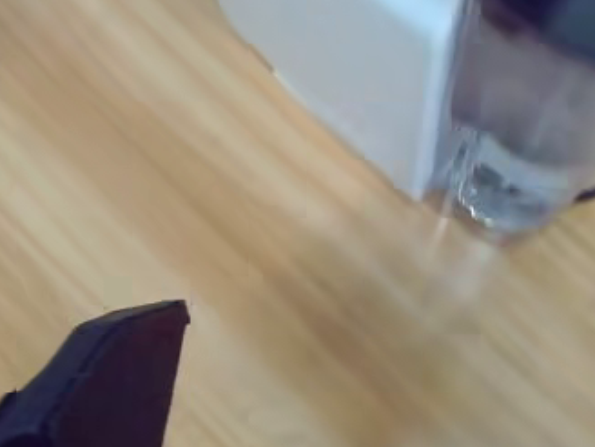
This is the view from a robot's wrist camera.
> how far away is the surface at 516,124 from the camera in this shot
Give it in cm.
20.6 centimetres
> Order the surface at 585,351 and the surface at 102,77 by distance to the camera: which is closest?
The surface at 585,351
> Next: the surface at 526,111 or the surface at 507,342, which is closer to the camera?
The surface at 526,111
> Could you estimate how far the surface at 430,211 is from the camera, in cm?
32.5 centimetres
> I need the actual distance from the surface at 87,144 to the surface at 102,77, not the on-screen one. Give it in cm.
4.6 centimetres
